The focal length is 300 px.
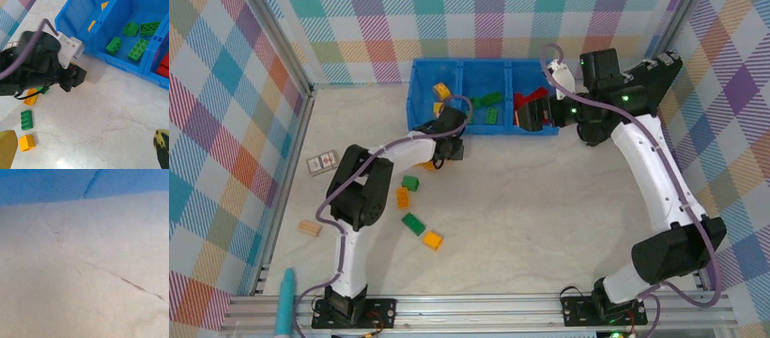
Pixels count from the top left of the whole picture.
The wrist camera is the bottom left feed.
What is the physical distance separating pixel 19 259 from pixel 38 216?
1.8 centimetres

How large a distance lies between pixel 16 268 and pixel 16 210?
0.91 inches

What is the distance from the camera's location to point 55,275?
11.6cm

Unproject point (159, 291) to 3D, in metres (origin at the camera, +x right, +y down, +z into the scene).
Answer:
(0.028, 0.014, 0.122)

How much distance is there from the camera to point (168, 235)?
126 mm

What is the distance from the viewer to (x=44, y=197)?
91 mm

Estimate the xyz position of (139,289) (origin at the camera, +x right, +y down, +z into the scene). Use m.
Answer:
(0.020, 0.014, 0.121)

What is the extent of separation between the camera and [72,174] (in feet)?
0.247

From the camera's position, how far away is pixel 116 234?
0.122 m

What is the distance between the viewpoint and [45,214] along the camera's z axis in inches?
4.66

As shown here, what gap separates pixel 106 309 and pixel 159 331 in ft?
0.070

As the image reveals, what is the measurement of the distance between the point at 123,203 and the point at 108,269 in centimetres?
2.7

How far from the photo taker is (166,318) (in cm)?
12.1

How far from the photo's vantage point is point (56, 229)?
0.118 m

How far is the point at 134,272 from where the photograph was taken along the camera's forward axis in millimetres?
122

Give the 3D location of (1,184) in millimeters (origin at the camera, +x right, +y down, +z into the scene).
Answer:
(-21, -17, 74)

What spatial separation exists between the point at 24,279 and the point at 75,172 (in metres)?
0.053
